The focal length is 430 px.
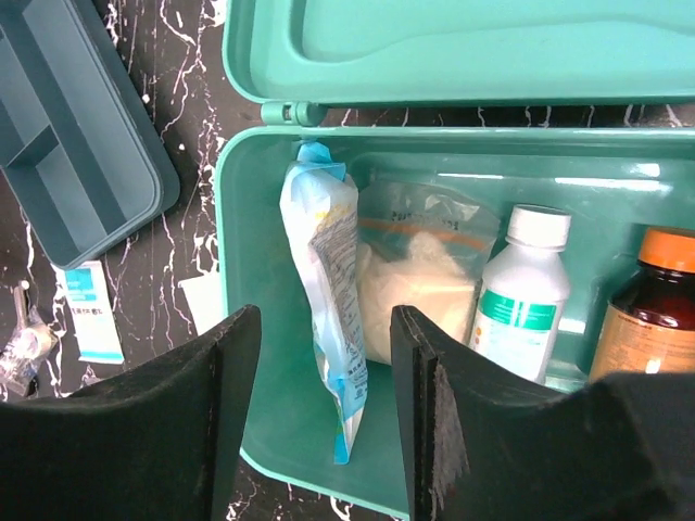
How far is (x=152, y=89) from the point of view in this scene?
325mm

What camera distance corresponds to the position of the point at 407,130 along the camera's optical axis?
0.14 m

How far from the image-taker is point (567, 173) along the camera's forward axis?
23.2cm

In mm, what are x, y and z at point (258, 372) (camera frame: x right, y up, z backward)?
(-45, -55, -216)

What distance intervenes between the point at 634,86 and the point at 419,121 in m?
0.14

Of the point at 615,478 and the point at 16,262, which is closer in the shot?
the point at 615,478

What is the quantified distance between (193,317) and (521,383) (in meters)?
0.33

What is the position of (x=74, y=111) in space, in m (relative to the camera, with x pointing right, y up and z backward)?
(-0.232, 0.130, -0.358)

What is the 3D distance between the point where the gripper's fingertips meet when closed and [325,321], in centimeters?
3.5

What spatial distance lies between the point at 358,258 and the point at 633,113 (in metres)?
0.17

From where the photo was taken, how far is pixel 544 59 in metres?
0.13

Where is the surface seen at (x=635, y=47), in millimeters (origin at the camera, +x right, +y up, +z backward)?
(86, 65, -126)

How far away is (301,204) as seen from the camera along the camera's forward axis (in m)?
0.16

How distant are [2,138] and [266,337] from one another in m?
0.34

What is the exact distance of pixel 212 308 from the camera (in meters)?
0.35

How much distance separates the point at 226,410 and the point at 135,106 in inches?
11.70

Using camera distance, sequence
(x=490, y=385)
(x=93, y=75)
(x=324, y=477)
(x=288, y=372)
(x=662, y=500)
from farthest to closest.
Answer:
1. (x=93, y=75)
2. (x=288, y=372)
3. (x=324, y=477)
4. (x=490, y=385)
5. (x=662, y=500)

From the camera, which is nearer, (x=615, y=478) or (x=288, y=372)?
(x=615, y=478)

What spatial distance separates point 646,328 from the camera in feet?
0.65

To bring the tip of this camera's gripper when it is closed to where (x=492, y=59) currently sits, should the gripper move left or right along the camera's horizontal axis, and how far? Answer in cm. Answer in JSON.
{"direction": "right", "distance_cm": 5.6}

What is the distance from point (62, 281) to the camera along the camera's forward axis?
40.9 centimetres

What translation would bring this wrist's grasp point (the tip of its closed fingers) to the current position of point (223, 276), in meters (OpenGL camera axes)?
(-0.045, 0.012, -0.033)

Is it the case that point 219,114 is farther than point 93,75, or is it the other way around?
point 93,75

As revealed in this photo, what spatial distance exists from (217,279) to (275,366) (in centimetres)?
13.7

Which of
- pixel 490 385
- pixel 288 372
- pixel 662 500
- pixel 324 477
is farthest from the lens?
pixel 288 372

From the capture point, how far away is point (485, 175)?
0.25 meters

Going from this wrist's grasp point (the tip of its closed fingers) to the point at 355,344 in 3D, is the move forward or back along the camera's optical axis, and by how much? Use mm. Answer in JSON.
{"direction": "forward", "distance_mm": 56}
